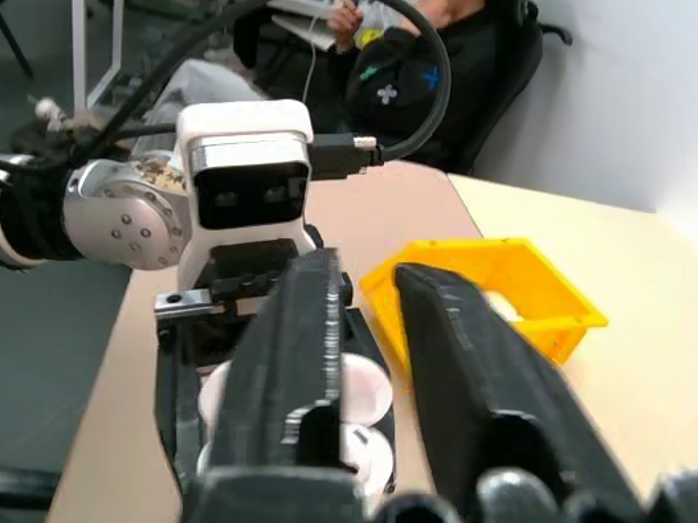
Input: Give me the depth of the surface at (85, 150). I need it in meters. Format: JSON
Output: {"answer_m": 0.254}
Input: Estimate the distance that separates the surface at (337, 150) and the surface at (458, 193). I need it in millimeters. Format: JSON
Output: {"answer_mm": 582}
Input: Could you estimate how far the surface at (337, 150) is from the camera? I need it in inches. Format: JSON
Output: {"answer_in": 7.9}
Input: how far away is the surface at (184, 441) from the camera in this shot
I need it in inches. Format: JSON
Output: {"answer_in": 5.7}
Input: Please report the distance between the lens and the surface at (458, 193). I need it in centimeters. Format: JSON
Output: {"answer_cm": 75.8}
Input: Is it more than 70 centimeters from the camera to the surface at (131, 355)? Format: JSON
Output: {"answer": false}
